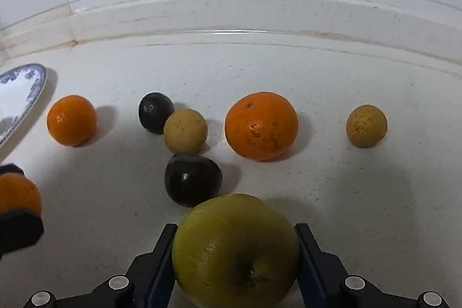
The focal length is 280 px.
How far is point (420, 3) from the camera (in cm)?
21.2
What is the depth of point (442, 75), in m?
0.218
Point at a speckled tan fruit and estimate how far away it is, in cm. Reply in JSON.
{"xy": [367, 125], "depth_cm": 15.1}
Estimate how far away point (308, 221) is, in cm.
13.8
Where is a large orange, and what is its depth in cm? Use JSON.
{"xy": [260, 123], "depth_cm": 14.3}
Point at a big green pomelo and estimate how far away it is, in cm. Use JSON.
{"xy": [235, 250], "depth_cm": 8.7}
